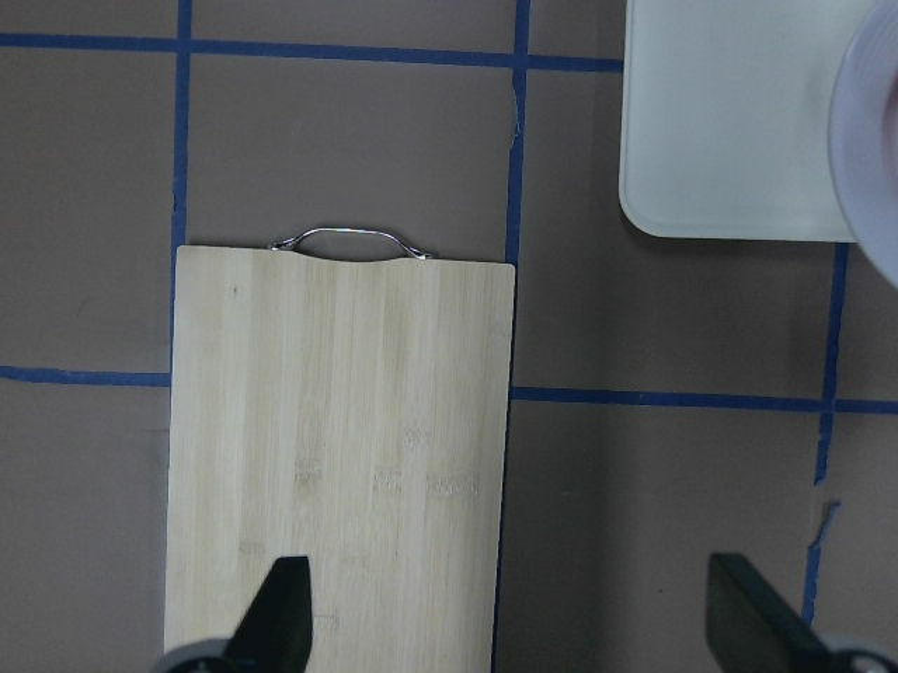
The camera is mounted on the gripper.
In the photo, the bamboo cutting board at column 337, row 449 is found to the left of the gripper.
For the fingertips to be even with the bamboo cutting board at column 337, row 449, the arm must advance 30.9 cm.
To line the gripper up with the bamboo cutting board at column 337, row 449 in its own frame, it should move 9.9 cm left and 5.9 cm down.
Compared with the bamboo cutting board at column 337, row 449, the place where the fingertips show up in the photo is lower.
